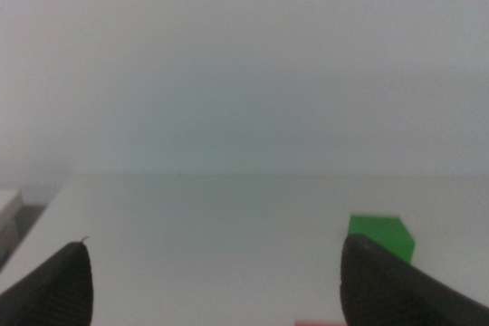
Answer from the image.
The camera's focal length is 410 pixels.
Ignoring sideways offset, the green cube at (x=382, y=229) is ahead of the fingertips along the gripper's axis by 28.9cm.
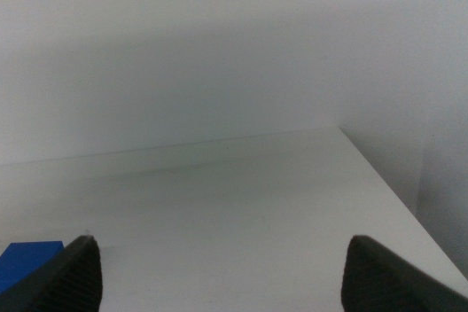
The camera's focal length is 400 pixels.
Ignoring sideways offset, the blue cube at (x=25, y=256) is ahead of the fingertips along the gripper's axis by 19.8cm.
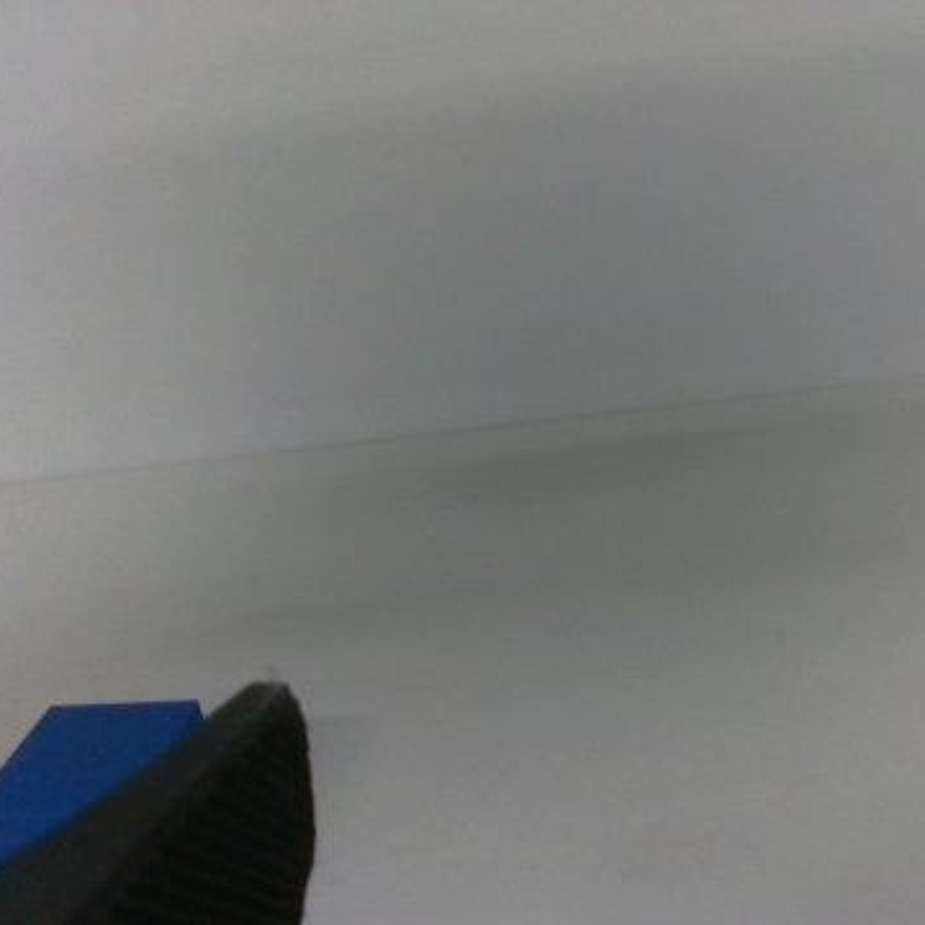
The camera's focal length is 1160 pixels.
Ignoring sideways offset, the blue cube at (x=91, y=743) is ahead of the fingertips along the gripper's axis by 19.9cm.
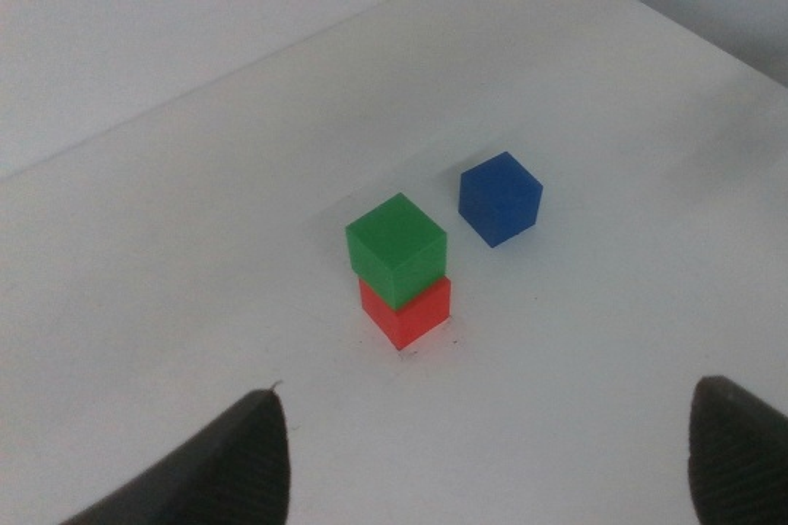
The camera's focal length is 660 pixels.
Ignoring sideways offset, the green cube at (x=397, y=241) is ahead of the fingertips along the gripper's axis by 31.8cm.
